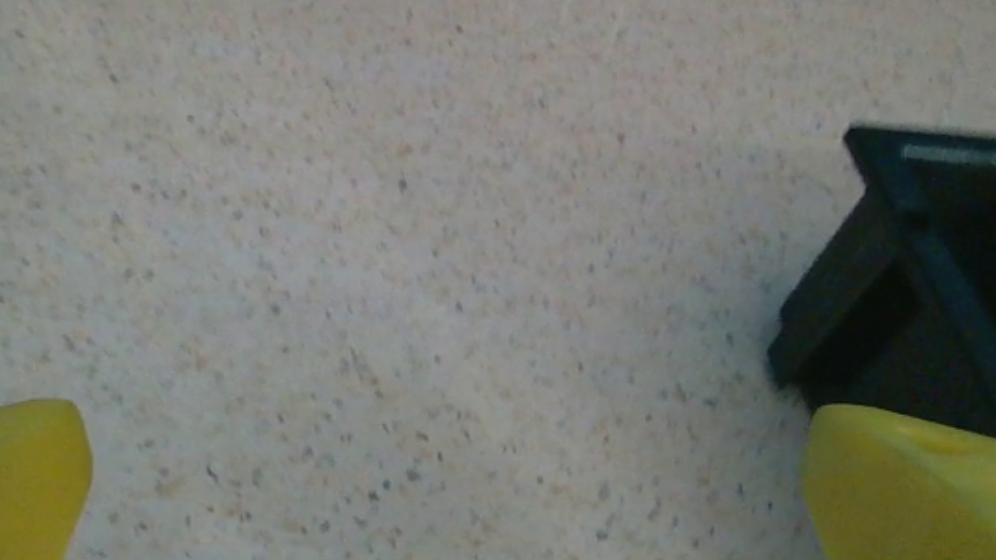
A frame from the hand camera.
- Relative to where the hand is now, is the black bin at (909, 269) left or right?
- right
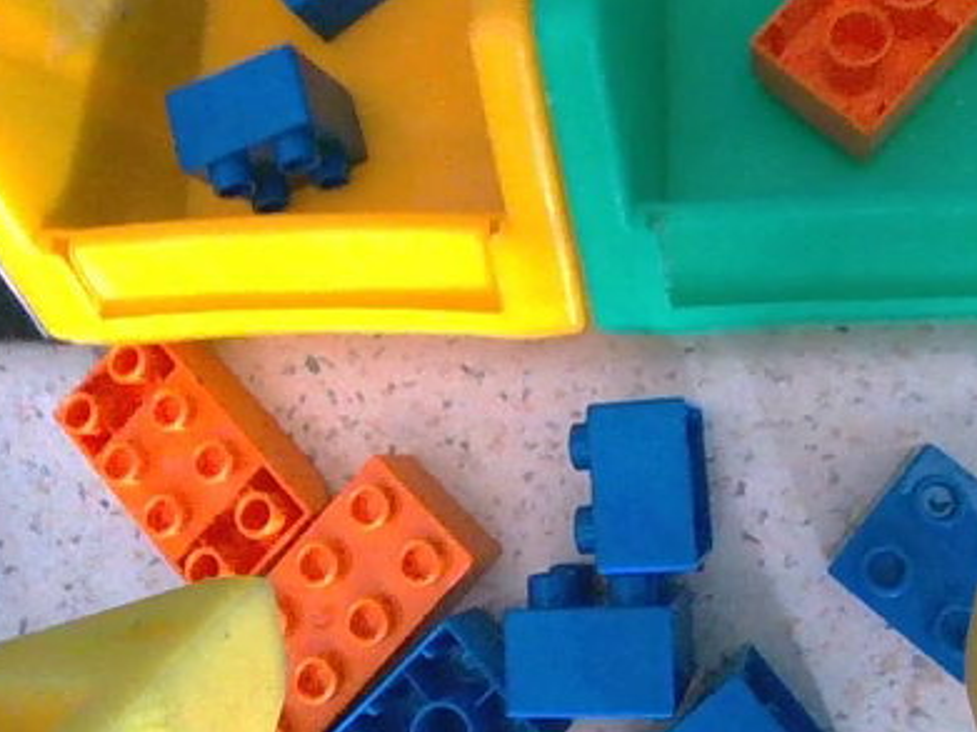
- Relative to where the hand is now, is the green bin at (905, 281) left or right?
- right
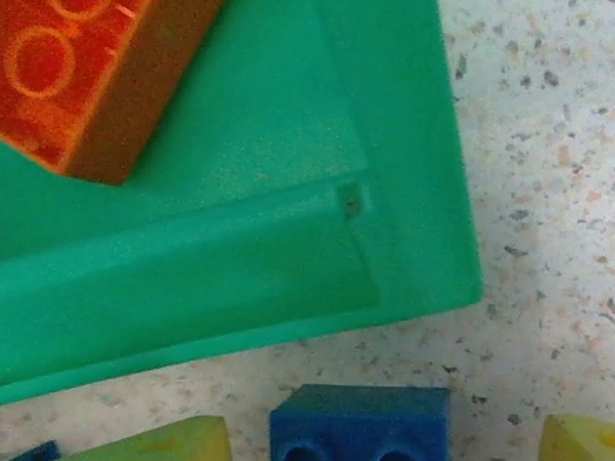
- Relative to where the hand is now, is the orange-red lego left or right?
- left
